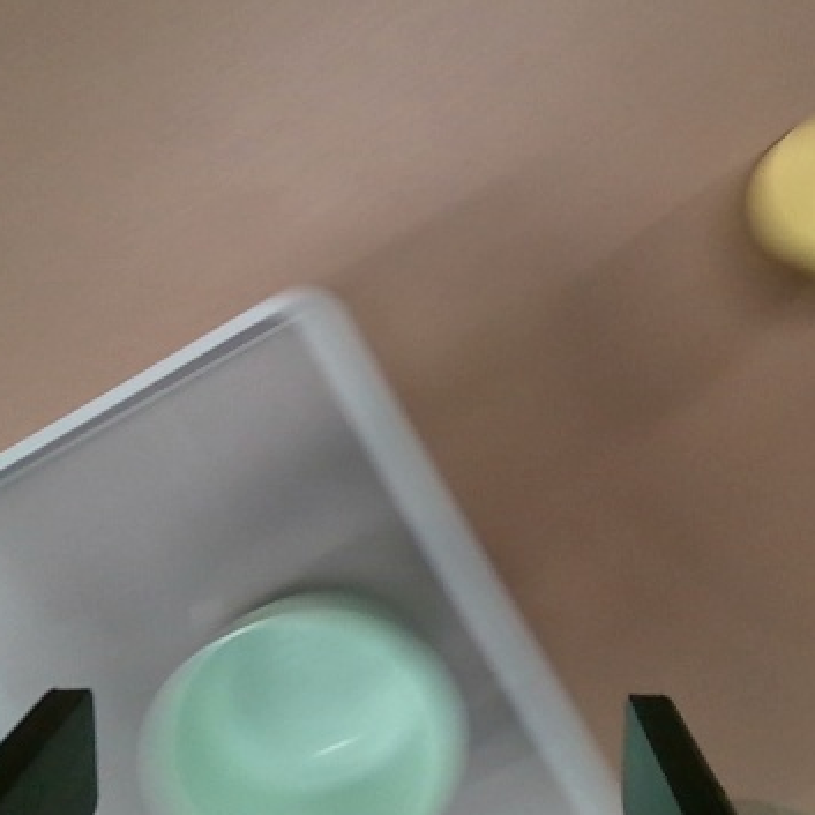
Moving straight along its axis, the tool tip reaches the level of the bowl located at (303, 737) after 23.9 cm.
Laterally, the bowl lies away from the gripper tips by 4.4 cm to the left.
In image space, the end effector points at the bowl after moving down.
